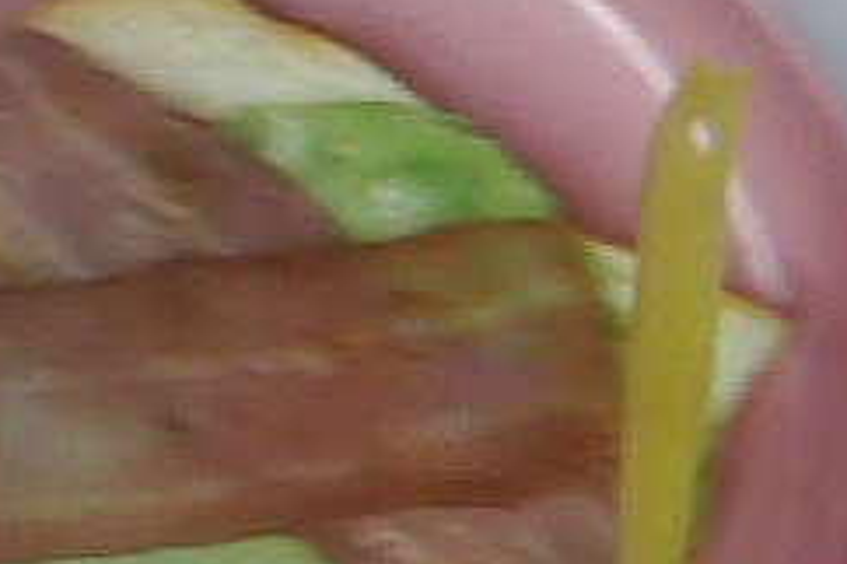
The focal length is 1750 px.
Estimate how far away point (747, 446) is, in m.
0.305
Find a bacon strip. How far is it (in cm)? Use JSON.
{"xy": [183, 401], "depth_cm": 26.8}
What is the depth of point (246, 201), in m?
0.274
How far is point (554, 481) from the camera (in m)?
0.278
